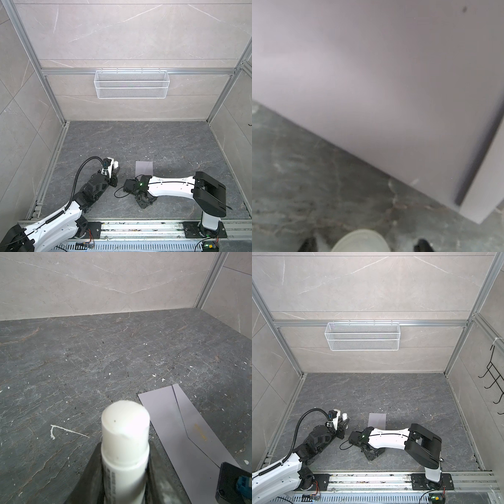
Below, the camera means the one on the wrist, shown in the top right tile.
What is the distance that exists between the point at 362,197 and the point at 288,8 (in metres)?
0.064

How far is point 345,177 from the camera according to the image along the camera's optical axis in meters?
0.087

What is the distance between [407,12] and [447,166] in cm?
5.3

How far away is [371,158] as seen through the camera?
0.276 ft

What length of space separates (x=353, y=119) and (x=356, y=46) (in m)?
0.021

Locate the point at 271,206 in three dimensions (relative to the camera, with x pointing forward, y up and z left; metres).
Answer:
(0.086, -0.026, 0.037)

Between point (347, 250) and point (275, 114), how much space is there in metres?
0.061

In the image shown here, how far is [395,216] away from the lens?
0.101 meters

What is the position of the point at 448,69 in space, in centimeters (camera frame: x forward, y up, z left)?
(7.5, 1.6, -2.1)

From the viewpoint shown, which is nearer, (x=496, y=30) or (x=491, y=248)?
(x=496, y=30)

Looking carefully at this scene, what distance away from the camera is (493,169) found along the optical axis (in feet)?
0.321

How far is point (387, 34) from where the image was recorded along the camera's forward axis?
66mm

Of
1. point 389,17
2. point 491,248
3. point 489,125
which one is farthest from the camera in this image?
point 491,248

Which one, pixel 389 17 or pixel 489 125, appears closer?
pixel 389 17

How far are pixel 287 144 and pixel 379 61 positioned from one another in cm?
3.7

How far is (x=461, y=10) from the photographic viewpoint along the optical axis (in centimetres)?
6.7

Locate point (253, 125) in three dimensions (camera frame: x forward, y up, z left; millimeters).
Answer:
(72, 0, 37)

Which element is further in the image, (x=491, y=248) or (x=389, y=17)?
(x=491, y=248)

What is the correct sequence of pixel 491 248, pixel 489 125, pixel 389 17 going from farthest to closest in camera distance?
pixel 491 248 > pixel 489 125 > pixel 389 17

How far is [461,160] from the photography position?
9.2cm

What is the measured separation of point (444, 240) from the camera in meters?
0.114

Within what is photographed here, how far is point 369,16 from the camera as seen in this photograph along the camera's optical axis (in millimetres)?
63
